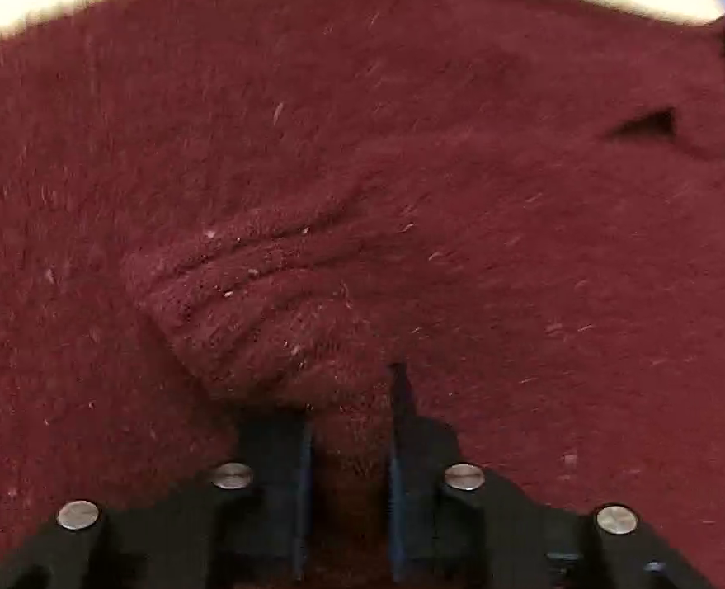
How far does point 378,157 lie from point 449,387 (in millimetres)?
62

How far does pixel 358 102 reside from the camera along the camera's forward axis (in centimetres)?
13.5

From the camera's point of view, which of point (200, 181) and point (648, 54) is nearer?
point (200, 181)

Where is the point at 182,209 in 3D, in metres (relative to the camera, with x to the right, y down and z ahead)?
(-0.045, -0.021, 0.120)

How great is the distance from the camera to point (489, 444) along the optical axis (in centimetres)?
12.0

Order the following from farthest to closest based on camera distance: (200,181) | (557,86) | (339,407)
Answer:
(557,86) > (200,181) > (339,407)

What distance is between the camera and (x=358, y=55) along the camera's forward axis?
0.137m

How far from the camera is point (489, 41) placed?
148mm

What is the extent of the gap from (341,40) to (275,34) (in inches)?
0.79

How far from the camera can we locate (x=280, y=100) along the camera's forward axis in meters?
0.131

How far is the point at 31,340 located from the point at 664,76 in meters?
0.230

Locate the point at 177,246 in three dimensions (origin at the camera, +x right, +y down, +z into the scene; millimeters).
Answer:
(-43, -11, 114)

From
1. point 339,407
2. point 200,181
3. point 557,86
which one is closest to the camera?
point 339,407

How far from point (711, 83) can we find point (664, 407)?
0.138m

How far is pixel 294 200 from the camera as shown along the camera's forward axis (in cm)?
12.2

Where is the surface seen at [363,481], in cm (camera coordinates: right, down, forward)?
(0.0, 3.6, 9.4)

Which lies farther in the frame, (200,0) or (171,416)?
(200,0)

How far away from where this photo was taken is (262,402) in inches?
4.03

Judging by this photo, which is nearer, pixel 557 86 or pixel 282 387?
pixel 282 387

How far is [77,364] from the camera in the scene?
0.110 m

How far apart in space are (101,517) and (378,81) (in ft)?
0.419

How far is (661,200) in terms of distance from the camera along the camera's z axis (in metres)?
0.146
